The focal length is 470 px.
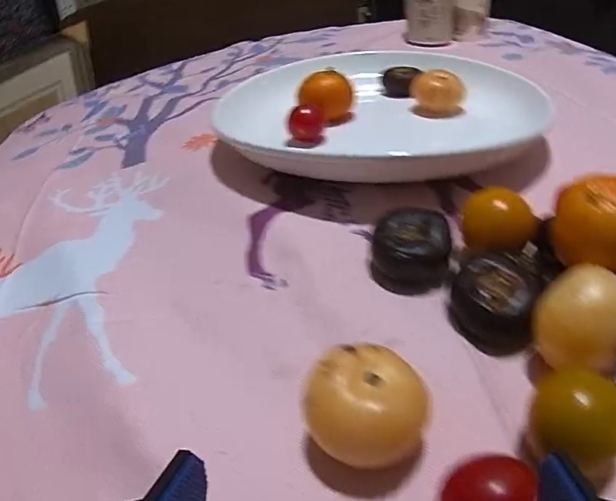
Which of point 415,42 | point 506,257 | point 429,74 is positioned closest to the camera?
point 506,257

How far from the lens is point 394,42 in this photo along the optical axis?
62.2cm

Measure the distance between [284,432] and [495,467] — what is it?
0.077 meters

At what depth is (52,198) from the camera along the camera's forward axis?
357 mm

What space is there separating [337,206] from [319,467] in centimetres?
16.7

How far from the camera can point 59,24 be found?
1207mm

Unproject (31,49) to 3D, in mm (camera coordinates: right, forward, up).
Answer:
(-871, 1185, 662)

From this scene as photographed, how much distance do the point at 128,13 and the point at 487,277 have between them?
1426mm

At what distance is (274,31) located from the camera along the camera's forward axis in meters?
1.347

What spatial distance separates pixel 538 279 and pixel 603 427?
0.079m

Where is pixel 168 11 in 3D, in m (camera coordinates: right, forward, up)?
(-0.436, 1.248, 0.735)

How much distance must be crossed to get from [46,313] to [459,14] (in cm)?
63.5

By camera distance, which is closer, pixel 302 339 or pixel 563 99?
pixel 302 339

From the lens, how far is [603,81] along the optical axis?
445mm

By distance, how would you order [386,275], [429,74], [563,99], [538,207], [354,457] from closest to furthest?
[354,457] → [386,275] → [538,207] → [429,74] → [563,99]

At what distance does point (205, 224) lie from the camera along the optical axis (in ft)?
0.929

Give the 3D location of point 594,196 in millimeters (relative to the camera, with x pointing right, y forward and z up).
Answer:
(112, 161, 26)

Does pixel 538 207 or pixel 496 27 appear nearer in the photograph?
pixel 538 207

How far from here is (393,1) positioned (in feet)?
4.227

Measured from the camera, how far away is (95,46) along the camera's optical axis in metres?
1.235

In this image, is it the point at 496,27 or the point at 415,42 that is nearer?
the point at 415,42

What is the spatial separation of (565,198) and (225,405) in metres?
0.160

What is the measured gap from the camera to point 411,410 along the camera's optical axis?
0.443ft
